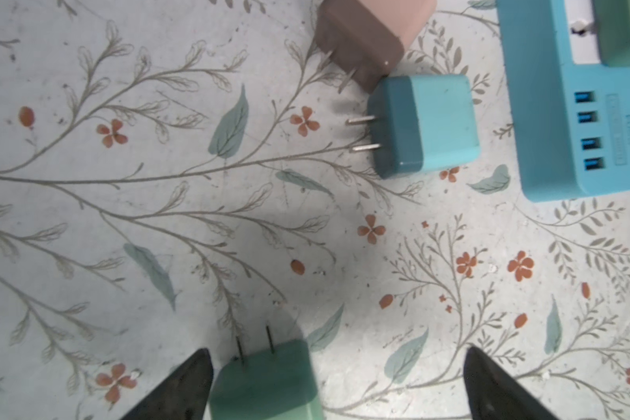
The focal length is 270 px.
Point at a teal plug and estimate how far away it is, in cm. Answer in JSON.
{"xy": [422, 120], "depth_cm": 11.9}
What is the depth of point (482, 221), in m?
0.15
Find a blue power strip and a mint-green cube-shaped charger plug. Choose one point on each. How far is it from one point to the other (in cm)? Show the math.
Blue power strip: at (582, 148), depth ≈ 13.5 cm
Mint-green cube-shaped charger plug: at (243, 401), depth ≈ 9.1 cm
Gap in the image plane ≈ 18.1 cm
Depth gap = 13.5 − 9.1 = 4.4 cm
Straight-line distance = √(gap in the image plane² + depth gap²) = √(18.1² + 4.4²) = 18.6 cm
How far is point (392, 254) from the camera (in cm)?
14.2
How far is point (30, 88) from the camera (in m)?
0.12
